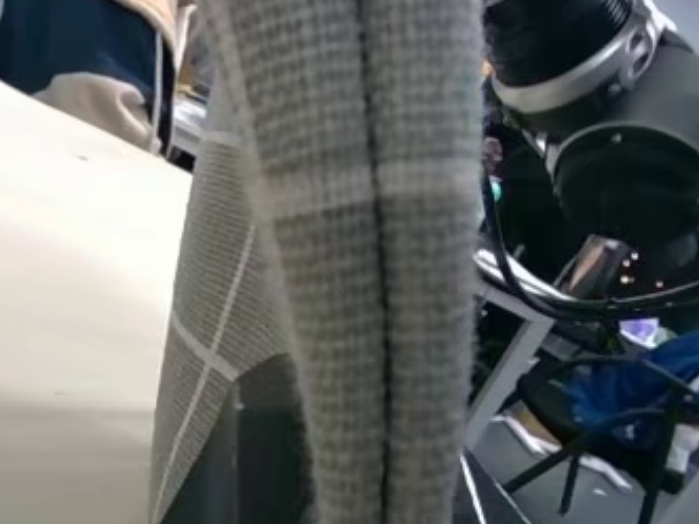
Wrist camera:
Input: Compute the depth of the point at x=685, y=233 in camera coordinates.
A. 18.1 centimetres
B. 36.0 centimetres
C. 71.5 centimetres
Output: B
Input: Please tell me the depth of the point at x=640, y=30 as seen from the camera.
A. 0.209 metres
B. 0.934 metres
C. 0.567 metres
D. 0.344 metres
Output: D
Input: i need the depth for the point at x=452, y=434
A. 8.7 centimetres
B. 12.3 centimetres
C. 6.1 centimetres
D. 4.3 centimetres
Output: C
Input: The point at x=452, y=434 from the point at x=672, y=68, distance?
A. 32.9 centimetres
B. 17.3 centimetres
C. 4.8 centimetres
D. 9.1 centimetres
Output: A
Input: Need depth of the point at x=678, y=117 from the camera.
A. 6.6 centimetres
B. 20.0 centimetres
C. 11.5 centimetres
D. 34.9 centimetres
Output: D
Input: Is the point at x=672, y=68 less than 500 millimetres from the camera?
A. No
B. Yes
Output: B
